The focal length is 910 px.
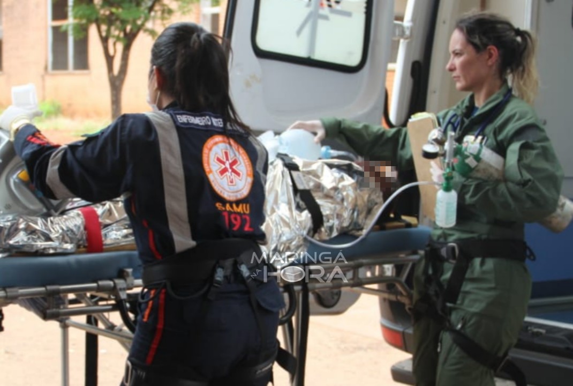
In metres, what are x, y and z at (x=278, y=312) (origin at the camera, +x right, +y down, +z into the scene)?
(-0.02, 0.32, 2.45)

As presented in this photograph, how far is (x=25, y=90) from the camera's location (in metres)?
2.65

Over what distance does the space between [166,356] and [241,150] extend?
0.57 metres

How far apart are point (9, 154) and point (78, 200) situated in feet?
0.84

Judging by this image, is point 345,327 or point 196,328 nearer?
point 196,328

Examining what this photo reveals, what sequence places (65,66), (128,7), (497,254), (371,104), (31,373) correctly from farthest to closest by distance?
(65,66), (128,7), (31,373), (371,104), (497,254)

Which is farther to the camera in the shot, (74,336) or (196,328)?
(74,336)

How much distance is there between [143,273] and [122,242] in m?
0.48

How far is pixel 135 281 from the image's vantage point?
9.07ft

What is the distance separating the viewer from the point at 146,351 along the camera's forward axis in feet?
7.51

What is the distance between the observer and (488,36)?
2.96m

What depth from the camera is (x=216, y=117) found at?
2.38m

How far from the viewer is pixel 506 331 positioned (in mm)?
2891

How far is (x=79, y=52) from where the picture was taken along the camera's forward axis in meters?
17.5

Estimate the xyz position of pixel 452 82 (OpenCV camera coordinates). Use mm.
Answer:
(744, -496, 4094)

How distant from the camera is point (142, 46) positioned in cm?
1583

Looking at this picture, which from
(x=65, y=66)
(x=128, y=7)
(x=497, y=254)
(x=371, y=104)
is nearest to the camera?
(x=497, y=254)

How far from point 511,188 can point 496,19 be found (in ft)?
2.01

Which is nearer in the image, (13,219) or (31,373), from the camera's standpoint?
(13,219)

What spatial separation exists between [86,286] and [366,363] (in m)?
3.40

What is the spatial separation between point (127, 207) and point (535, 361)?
175 centimetres

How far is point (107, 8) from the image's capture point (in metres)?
12.2

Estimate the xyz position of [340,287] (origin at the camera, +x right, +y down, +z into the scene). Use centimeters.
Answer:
(20, 34, 329)
